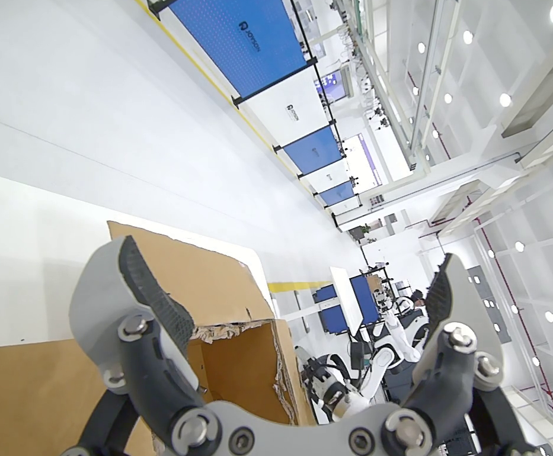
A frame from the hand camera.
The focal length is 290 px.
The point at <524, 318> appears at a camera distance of 22 ft.
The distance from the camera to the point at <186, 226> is 6 ft.
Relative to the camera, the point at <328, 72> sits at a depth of 24 ft.
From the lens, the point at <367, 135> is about 24 ft away.
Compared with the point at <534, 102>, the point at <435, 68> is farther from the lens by 6 ft.
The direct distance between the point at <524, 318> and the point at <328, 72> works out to 27 ft.
